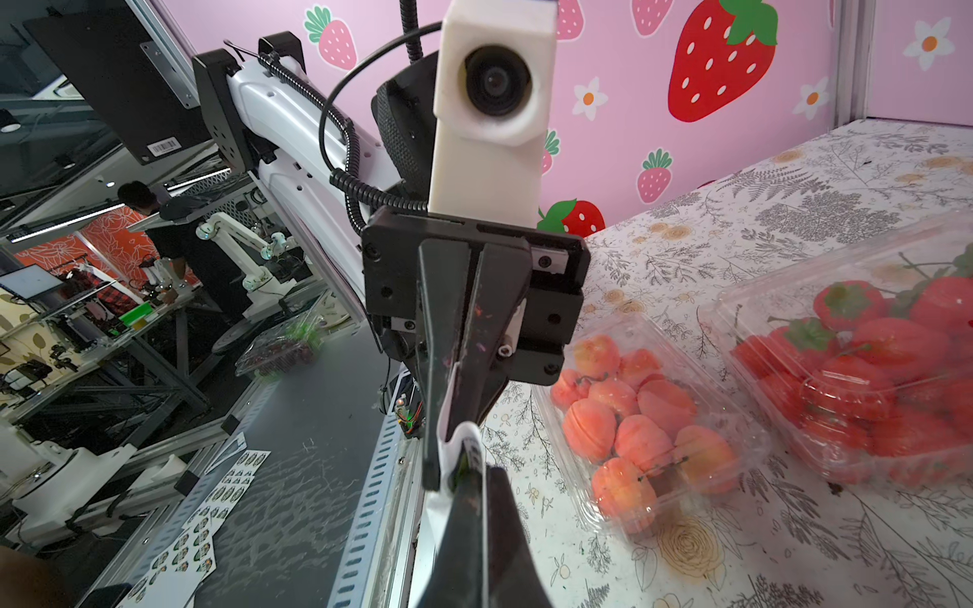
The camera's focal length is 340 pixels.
### gripper pushed 200 millimetres where it points... still short of the strawberry box located at (x=843, y=336)? True or false?
false

